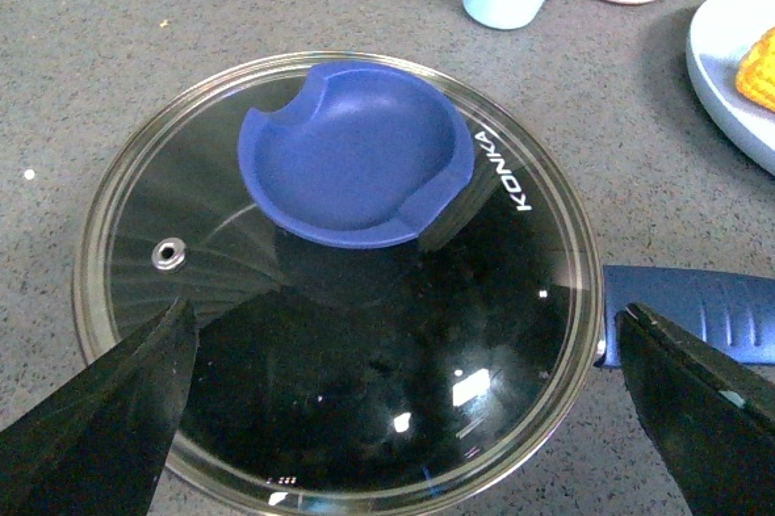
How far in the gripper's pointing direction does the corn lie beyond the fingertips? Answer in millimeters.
254
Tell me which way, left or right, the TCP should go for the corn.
right
